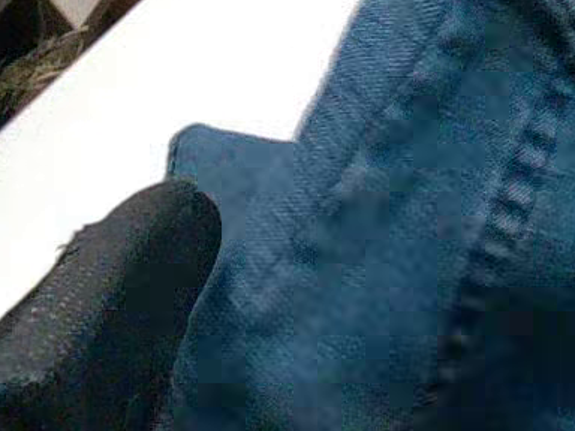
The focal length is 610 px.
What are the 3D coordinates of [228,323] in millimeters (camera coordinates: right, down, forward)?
(-10, 19, 112)

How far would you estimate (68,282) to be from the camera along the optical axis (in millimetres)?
73

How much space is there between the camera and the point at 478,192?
0.359 feet

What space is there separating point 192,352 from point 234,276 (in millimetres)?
15

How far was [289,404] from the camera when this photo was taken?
0.11 metres

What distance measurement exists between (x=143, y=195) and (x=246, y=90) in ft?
1.41

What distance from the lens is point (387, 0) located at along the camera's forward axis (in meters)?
0.10

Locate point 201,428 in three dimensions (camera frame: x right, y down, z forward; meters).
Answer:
(-0.015, 0.039, 0.115)

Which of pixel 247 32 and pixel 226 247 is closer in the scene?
pixel 226 247

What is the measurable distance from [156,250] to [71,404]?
0.95 inches

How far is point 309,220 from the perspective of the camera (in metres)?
0.11

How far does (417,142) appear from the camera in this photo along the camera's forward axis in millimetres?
106

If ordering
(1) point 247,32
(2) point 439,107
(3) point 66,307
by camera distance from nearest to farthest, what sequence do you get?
(3) point 66,307 < (2) point 439,107 < (1) point 247,32

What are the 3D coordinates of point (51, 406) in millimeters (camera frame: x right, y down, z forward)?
(-23, 18, 62)

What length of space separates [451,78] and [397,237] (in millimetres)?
30

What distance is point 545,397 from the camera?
0.395 ft

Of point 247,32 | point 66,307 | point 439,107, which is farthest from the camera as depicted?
point 247,32

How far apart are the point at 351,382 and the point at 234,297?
27 mm

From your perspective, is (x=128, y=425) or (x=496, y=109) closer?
(x=128, y=425)

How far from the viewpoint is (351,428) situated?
11.8 centimetres

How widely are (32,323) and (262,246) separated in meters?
0.05

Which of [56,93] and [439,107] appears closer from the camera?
[439,107]

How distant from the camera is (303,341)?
0.368ft
